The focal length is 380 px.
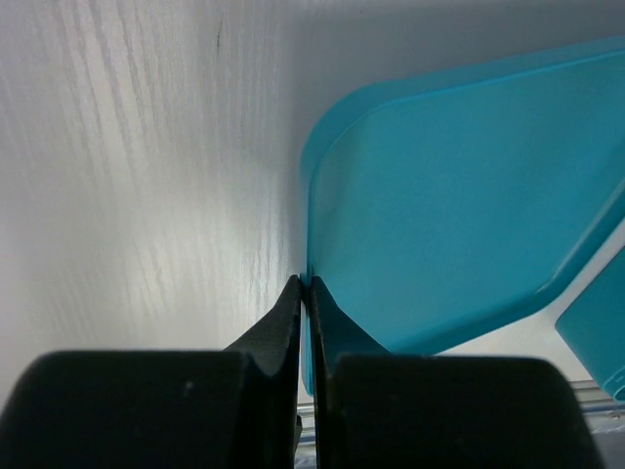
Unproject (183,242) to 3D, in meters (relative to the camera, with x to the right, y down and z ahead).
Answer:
(-0.065, 0.003, 0.191)

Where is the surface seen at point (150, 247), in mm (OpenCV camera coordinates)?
(-81, 5, 190)

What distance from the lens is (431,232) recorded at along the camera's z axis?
0.19 meters

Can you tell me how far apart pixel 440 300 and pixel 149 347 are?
185 mm

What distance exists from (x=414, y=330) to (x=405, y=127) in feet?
0.50

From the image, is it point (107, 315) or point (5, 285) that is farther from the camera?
point (107, 315)

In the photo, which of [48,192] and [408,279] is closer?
[48,192]

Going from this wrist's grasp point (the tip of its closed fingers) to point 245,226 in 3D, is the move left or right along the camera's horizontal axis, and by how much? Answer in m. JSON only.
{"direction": "left", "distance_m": 0.030}

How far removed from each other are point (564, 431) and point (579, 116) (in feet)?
0.60

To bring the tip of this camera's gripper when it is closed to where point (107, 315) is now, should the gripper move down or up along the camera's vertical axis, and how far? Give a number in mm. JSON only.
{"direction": "down", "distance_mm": 26}

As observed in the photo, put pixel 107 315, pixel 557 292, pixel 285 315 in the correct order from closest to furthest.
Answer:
pixel 285 315
pixel 107 315
pixel 557 292

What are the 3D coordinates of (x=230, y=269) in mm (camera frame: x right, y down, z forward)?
(-45, 18, 208)

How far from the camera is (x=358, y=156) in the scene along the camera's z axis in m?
0.14

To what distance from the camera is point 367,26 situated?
0.457 ft

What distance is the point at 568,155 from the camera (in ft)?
0.60

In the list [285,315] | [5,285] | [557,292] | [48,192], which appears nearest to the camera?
[285,315]

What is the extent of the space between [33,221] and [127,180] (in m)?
0.05

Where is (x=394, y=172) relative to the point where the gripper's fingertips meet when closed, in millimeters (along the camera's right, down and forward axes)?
(36, -44, 7)

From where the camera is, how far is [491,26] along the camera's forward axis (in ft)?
0.48

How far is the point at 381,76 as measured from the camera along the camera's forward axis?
152mm

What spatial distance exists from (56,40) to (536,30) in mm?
176

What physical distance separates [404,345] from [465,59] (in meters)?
0.18

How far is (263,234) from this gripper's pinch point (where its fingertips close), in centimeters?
5.5

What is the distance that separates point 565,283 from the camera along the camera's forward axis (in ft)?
0.85

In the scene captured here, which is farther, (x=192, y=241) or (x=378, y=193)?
(x=192, y=241)

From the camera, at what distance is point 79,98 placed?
0.458 ft

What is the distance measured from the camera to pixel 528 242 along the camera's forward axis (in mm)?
223
